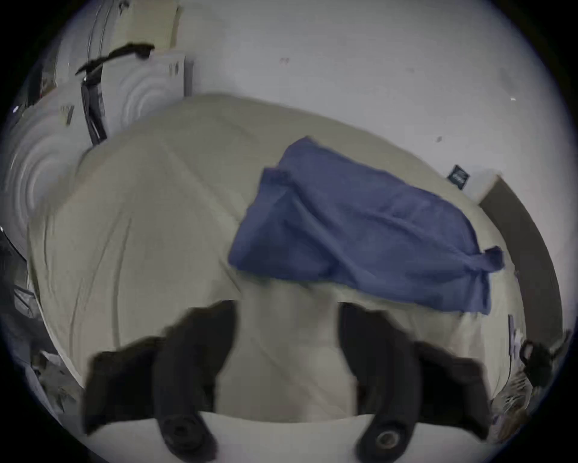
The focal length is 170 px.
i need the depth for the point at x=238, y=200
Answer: about 9.0 inches
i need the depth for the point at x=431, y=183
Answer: about 20.0 inches
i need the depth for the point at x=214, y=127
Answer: about 14.5 inches
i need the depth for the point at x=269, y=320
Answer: about 5.8 inches
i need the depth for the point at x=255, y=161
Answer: about 11.6 inches
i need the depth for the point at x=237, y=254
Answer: about 6.8 inches
